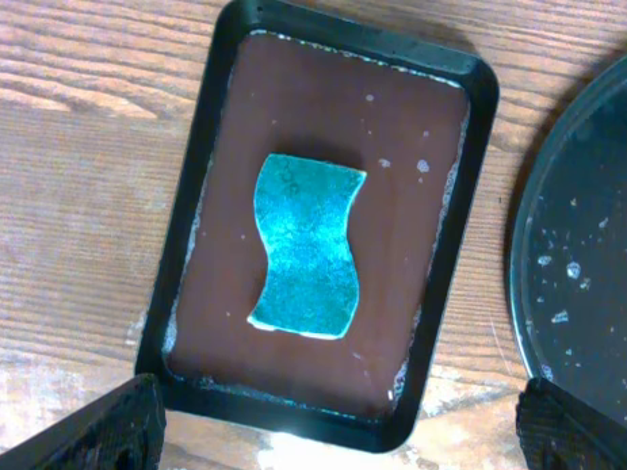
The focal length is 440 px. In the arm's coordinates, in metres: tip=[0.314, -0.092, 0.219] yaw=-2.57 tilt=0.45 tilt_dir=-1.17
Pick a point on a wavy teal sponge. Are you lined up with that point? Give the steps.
Wavy teal sponge: pixel (306, 190)
Spot straight below the gripper: (315, 289)
Error right in the image ≈ -0.006 m
Error up in the image ≈ 0.066 m
Image right, in the arm's axes = (cos(yaw), sin(yaw)) = (cos(-2.57), sin(-2.57)) = (-0.841, -0.541)
Image up, in the arm's axes = (-sin(yaw), cos(yaw)) = (0.541, -0.841)
Move = error right * image right + error up * image up = -0.006 * (-0.841, -0.541) + 0.066 * (0.541, -0.841) = (0.041, -0.052) m
New position = tip + move = (0.314, -0.092) + (0.041, -0.052) = (0.355, -0.144) m
Distance to move = sqrt(0.041^2 + (-0.052)^2) = 0.066 m
Lined up (within 0.02 m)? 0.066 >= 0.02, so no
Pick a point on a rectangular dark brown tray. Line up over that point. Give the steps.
Rectangular dark brown tray: pixel (225, 408)
Spot straight below the gripper: (315, 289)
Error right in the image ≈ -0.060 m
Error up in the image ≈ -0.085 m
Image right, in the arm's axes = (cos(yaw), sin(yaw)) = (cos(-2.57), sin(-2.57)) = (-0.841, -0.541)
Image up, in the arm's axes = (-sin(yaw), cos(yaw)) = (0.541, -0.841)
Move = error right * image right + error up * image up = -0.060 * (-0.841, -0.541) + (-0.085) * (0.541, -0.841) = (0.004, 0.104) m
New position = tip + move = (0.314, -0.092) + (0.004, 0.104) = (0.318, 0.012) m
Distance to move = sqrt(0.004^2 + 0.104^2) = 0.104 m
Lined up before the move (within 0.02 m)? 0.104 >= 0.02, so no
